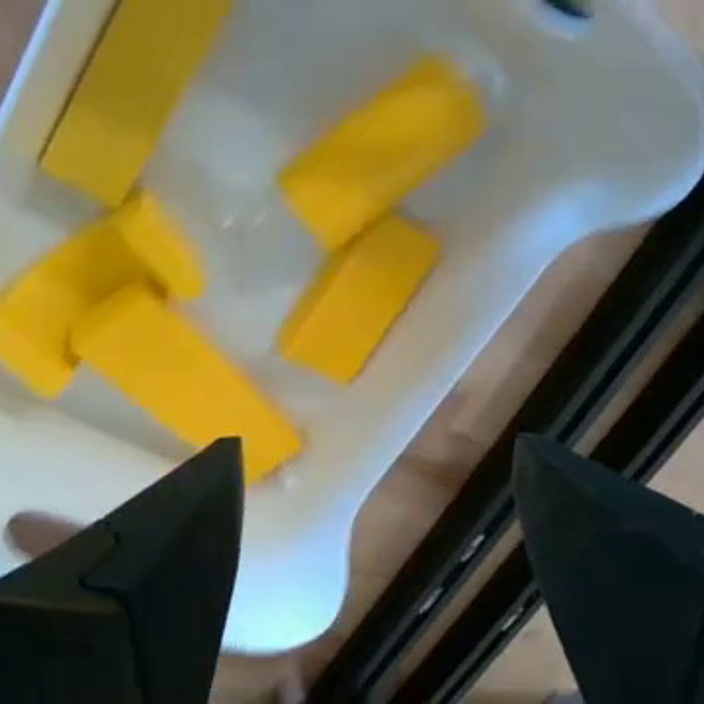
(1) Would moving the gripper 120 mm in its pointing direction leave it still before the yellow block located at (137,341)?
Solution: No.
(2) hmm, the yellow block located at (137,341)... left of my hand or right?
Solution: left
